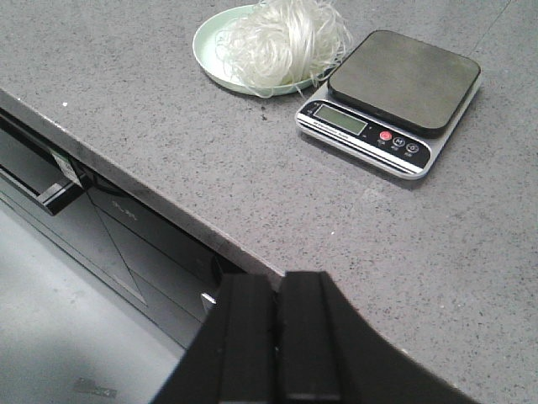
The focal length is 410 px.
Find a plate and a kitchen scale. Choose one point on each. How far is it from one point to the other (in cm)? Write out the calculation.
Plate: at (204, 42), depth: about 54.0 cm
Kitchen scale: at (389, 108), depth: about 43.0 cm
Offset in the image plane: about 23.4 cm
Depth offset = 54.0 - 43.0 = 11.0 cm
Distance = sqrt(offset in the image plane^2 + depth offset^2) = sqrt(23.4^2 + 11.0^2) = 25.9 cm
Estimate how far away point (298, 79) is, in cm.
47.4
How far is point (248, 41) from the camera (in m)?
0.471
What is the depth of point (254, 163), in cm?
42.7
